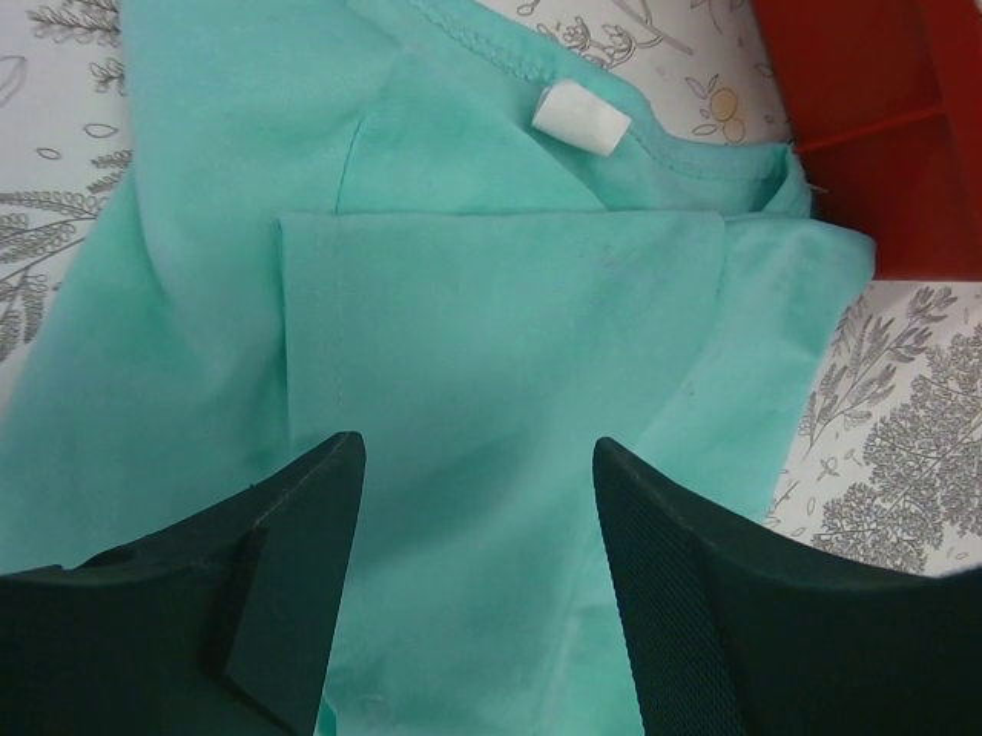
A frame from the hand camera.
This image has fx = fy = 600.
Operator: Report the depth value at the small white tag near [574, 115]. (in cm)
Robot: The small white tag near [574, 115] lies at roughly 17.7 centimeters from the camera.
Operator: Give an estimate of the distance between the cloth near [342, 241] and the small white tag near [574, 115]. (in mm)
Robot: The real-world distance between the cloth near [342, 241] and the small white tag near [574, 115] is approximately 78 millimeters.
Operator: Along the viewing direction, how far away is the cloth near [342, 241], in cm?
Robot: The distance from the camera to the cloth near [342, 241] is 16.3 centimeters.
